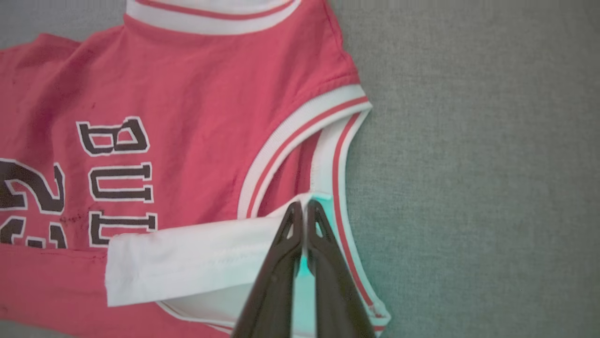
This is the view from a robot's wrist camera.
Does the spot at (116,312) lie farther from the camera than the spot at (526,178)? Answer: Yes
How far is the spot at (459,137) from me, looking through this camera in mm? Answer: 147 millimetres
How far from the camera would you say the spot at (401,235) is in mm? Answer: 146 millimetres
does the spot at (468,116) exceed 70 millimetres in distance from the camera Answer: Yes
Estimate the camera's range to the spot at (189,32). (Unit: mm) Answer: 167 millimetres
